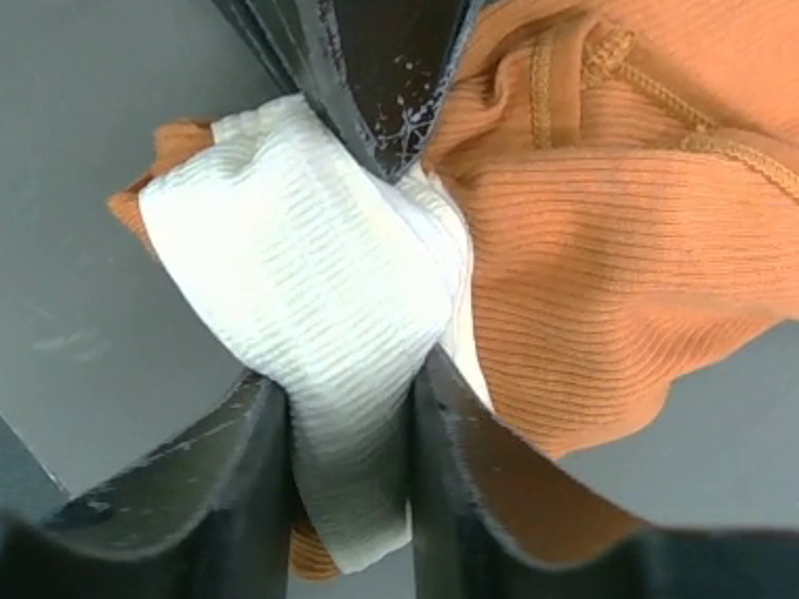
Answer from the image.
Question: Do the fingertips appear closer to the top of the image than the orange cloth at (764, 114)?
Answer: no

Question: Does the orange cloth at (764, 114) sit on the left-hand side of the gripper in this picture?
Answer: no

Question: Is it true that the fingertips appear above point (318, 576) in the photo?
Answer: yes

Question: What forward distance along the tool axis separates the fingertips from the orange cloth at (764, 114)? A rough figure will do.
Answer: 4 cm

